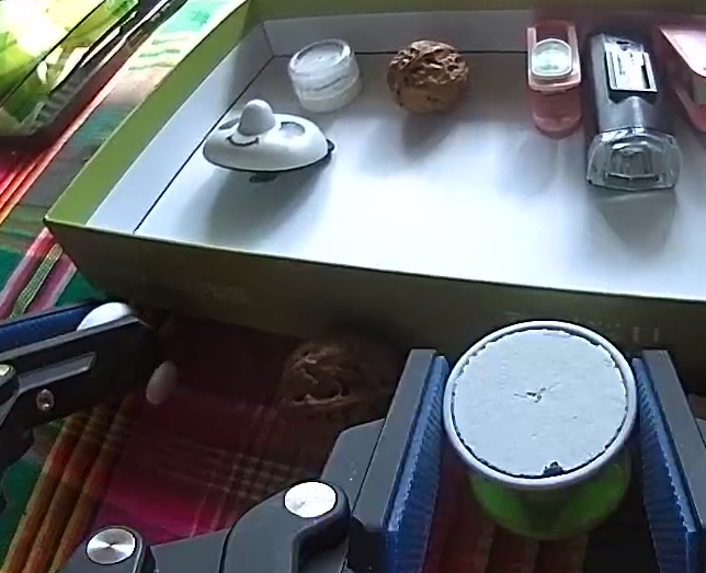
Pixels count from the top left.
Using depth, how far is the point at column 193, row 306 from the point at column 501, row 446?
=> 4.6 inches
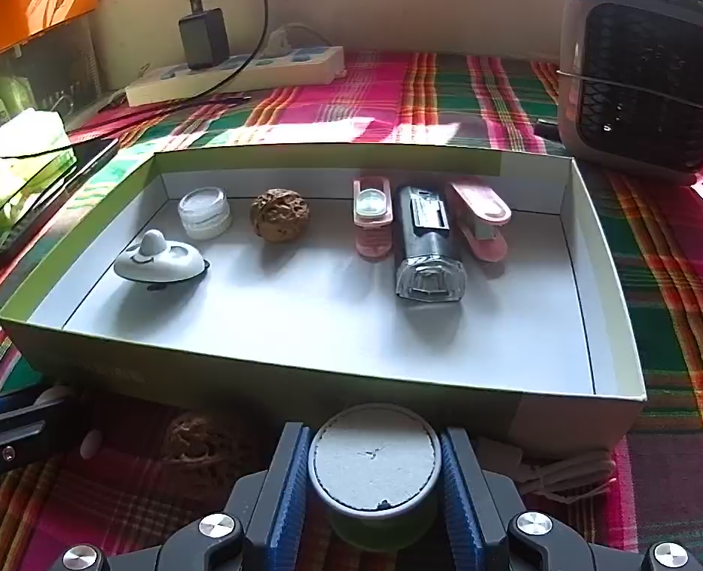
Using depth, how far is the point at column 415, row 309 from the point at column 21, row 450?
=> 6.2 inches
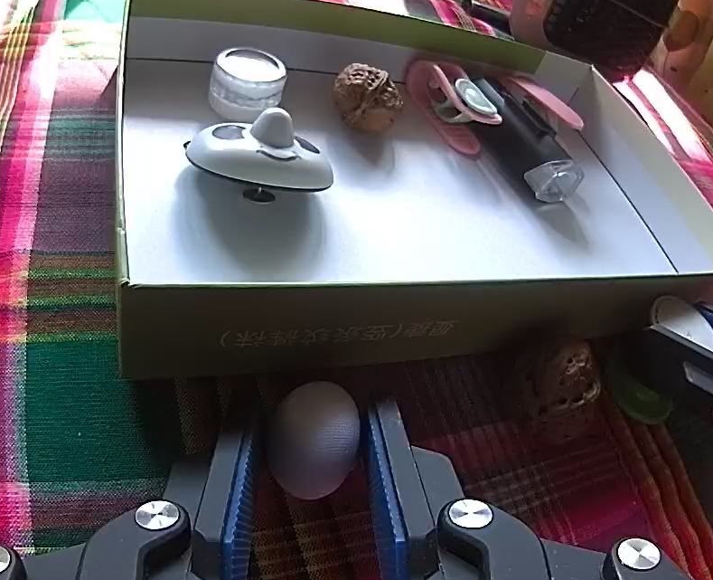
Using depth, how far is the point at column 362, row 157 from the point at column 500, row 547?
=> 6.2 inches
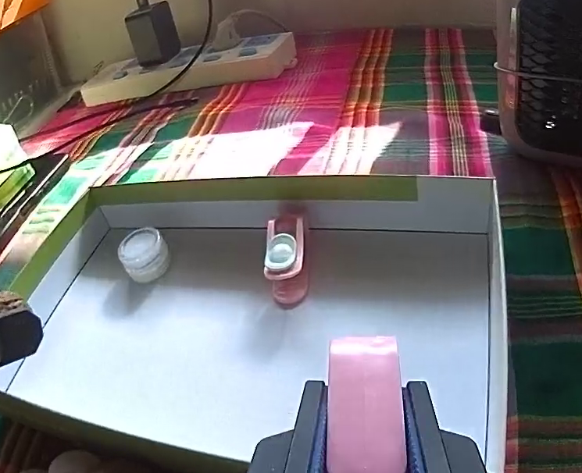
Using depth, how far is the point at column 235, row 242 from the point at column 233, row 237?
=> 0.2 inches
